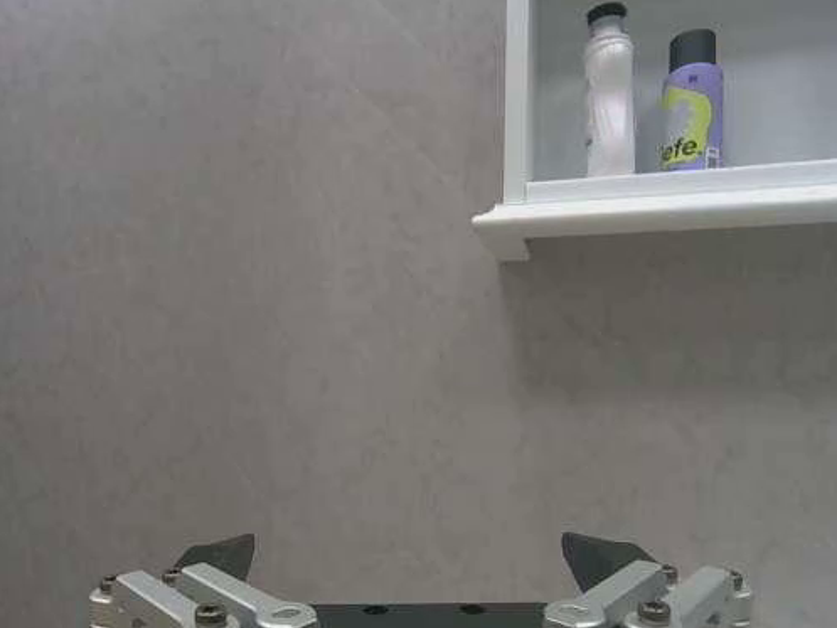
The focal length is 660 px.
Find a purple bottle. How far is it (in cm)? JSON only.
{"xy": [693, 86], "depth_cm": 50.4}
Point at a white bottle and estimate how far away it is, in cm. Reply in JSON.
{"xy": [610, 49], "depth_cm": 51.6}
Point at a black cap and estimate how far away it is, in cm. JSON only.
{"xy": [693, 47], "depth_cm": 50.8}
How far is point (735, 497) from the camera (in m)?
0.552
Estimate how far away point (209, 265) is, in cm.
71.8
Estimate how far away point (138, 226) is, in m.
0.747
